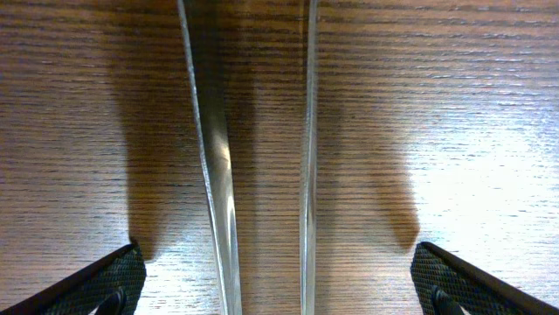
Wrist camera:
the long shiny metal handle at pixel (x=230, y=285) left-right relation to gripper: left
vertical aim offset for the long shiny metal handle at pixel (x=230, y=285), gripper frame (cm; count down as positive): 1.9
